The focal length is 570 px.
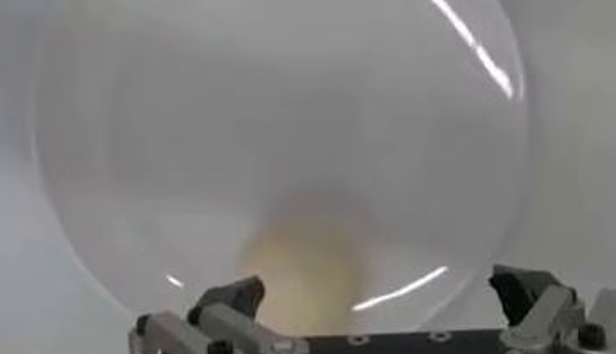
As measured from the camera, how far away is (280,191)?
0.383 metres

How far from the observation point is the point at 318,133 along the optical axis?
38.4cm

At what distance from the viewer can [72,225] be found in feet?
1.188

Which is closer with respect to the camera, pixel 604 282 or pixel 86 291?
pixel 86 291

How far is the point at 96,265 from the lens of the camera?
0.364 m

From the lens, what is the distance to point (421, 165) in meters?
0.391

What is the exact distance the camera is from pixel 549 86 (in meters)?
0.406

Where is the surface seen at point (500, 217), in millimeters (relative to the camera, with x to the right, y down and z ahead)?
(138, 29, 398)

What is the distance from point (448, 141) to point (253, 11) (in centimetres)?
16.0

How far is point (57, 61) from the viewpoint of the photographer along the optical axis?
0.357m

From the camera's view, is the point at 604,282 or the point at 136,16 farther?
the point at 604,282

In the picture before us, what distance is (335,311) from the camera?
363 millimetres

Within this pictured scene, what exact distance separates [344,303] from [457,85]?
0.168 m

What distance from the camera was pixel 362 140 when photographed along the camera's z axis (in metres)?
0.387

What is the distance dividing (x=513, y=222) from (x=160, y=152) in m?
0.252

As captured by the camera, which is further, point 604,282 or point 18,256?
point 604,282

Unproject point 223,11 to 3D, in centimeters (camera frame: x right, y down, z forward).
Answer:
(-5.4, -10.8, 37.0)

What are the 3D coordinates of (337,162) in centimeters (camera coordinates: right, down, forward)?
(2.1, -1.0, 38.6)

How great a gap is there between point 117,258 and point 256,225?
8.9 cm

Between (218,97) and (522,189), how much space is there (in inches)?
8.88

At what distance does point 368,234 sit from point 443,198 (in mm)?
59
